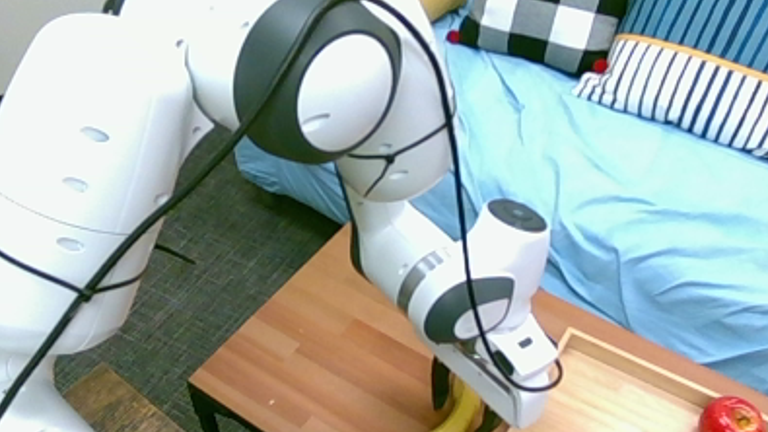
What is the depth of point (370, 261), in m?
0.848
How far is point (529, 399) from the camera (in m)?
0.884
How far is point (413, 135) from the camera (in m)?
0.584
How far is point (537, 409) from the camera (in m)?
0.904
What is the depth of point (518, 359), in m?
0.867
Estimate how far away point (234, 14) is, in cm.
45.9
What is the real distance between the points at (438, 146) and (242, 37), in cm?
20.9
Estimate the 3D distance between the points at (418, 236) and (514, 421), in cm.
25.8
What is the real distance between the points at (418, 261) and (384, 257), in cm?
4.4
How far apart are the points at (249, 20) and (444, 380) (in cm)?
66.7
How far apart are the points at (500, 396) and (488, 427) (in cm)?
6.8
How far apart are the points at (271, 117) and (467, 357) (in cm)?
57.7
